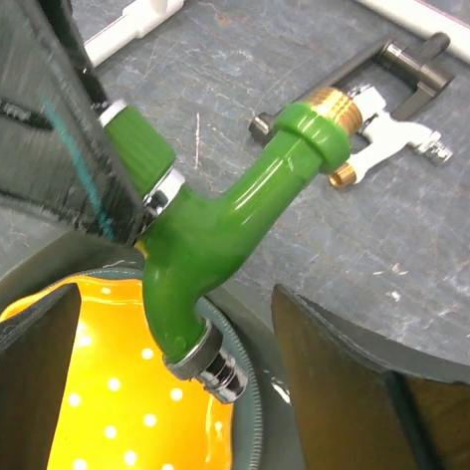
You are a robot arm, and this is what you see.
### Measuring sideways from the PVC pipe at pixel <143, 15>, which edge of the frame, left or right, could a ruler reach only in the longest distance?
Right.

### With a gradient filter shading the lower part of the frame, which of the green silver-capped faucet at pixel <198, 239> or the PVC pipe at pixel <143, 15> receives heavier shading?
The green silver-capped faucet.

